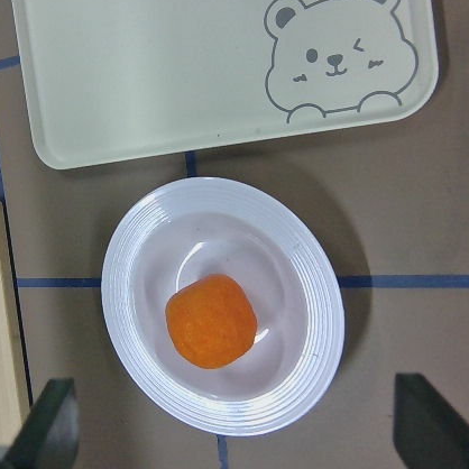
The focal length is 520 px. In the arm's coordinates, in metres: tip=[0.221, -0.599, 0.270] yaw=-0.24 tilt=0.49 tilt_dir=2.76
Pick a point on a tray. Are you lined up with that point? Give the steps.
Tray: at (166, 42)
Going straight down, the gripper lands at: (379, 254)
Error right in the image ≈ -0.178 m
Error up in the image ≈ 0.187 m
Image right, in the arm's axes = (cos(yaw), sin(yaw)) = (cos(-0.24), sin(-0.24)) = (0.971, -0.238)
Image up, in the arm's axes = (-sin(yaw), cos(yaw)) = (0.238, 0.971)
Move = error right * image right + error up * image up = -0.178 * (0.971, -0.238) + 0.187 * (0.238, 0.971) = (-0.128, 0.224) m
Target = tip + move = (0.221, -0.599) + (-0.128, 0.224) = (0.093, -0.375) m
Length of the move = sqrt((-0.128)^2 + 0.224^2) = 0.258 m
Lined up (within 0.02 m)? 0.258 >= 0.02, so no
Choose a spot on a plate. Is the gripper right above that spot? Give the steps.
Plate: at (199, 227)
Going straight down, the gripper lands at: (379, 254)
Error right in the image ≈ -0.146 m
Error up in the image ≈ 0.021 m
Image right, in the arm's axes = (cos(yaw), sin(yaw)) = (cos(-0.24), sin(-0.24)) = (0.971, -0.238)
Image up, in the arm's axes = (-sin(yaw), cos(yaw)) = (0.238, 0.971)
Move = error right * image right + error up * image up = -0.146 * (0.971, -0.238) + 0.021 * (0.238, 0.971) = (-0.137, 0.055) m
Target = tip + move = (0.221, -0.599) + (-0.137, 0.055) = (0.084, -0.544) m
Length of the move = sqrt((-0.137)^2 + 0.055^2) = 0.148 m
Lined up (within 0.02 m)? 0.148 >= 0.02, so no
